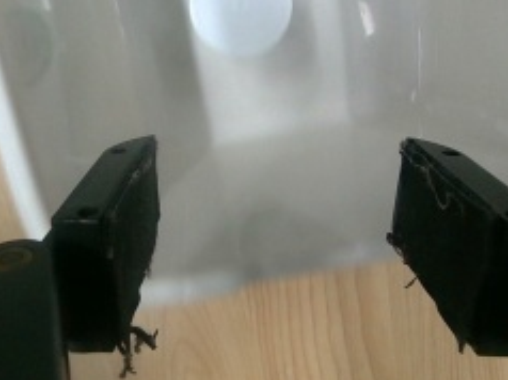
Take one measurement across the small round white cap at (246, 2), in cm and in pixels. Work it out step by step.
Physical size ≈ 4.9 cm
Edge pixels: (188, 2), (291, 2)
Apparent size = 291 - 188 = 103 px
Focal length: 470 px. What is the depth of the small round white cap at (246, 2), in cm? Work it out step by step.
Depth = focal length · physical size / apparent size = 470 · 4.9 / 103 = 22.4 cm
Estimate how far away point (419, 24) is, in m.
0.24
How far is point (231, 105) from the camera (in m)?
0.25
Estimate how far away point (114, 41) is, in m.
0.23
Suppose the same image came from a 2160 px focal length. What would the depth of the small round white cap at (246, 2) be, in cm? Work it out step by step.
Depth = focal length · physical size / apparent size = 2160 · 4.9 / 103 = 102.8 cm
